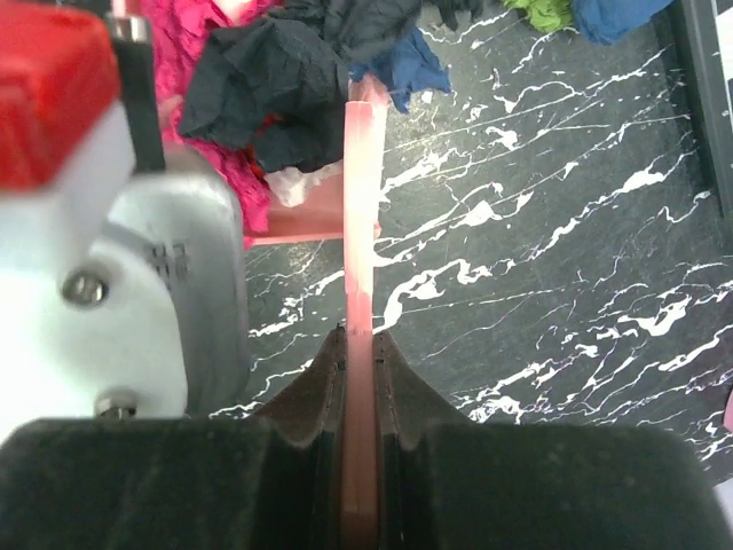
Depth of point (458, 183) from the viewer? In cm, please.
27.4
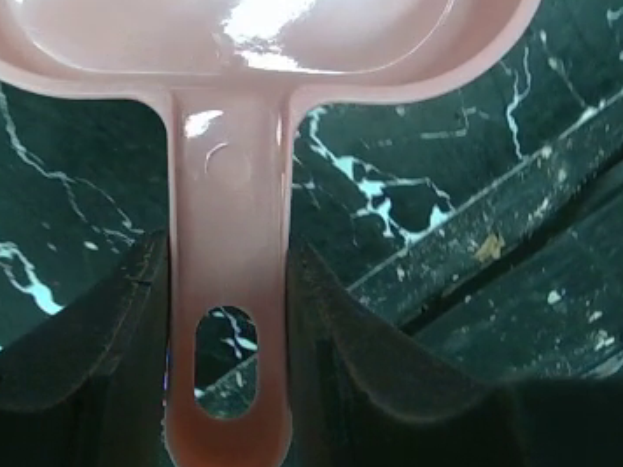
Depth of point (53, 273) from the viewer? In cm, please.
26.5
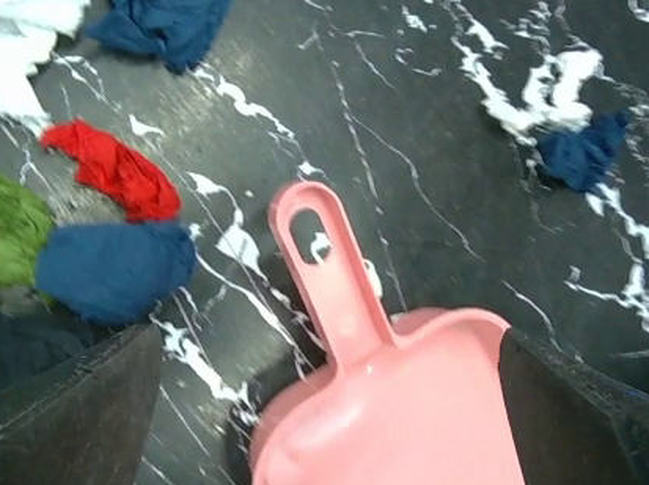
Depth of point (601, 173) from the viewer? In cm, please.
30.2
